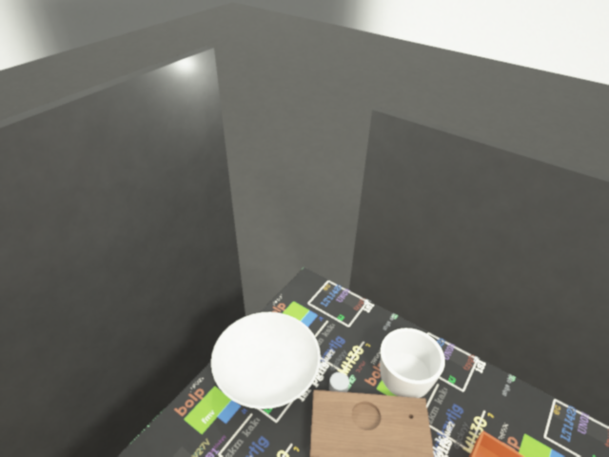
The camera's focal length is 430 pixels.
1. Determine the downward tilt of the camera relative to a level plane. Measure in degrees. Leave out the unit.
41
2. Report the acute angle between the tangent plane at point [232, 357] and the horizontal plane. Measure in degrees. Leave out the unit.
39
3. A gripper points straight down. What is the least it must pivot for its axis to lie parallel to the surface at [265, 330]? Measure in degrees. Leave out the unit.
46
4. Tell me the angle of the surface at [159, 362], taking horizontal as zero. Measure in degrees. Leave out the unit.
90
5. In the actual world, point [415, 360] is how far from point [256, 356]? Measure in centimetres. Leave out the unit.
28.8
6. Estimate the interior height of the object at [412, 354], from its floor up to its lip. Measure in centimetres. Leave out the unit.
5.9
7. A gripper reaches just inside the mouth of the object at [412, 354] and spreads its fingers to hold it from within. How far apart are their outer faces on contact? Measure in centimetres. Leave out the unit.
9.5
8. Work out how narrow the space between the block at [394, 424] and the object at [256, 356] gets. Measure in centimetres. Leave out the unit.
1.2
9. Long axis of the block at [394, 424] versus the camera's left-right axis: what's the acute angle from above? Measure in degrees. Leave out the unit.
4
